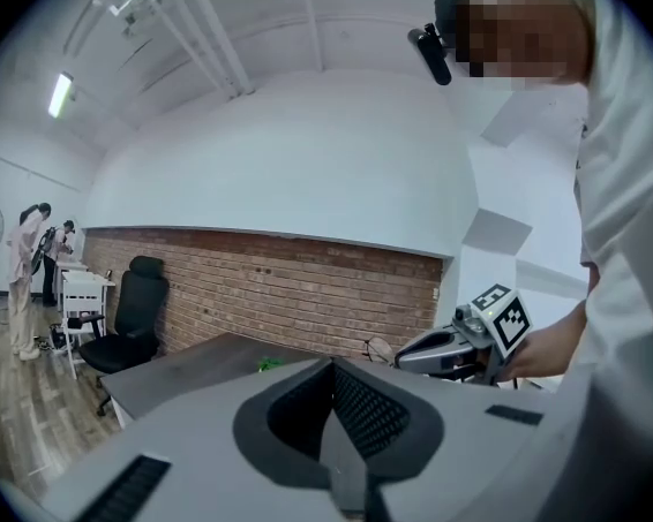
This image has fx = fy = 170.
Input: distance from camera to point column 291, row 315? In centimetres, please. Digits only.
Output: 101.7
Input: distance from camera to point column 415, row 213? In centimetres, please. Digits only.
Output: 87.8
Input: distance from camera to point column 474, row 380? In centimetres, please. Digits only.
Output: 17.0
